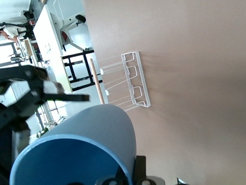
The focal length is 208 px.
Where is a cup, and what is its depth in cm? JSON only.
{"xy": [78, 145], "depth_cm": 20.0}
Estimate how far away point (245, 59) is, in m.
0.441
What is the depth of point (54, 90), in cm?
22.2
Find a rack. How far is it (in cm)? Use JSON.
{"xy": [129, 80], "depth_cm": 92.1}
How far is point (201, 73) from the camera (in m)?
0.557
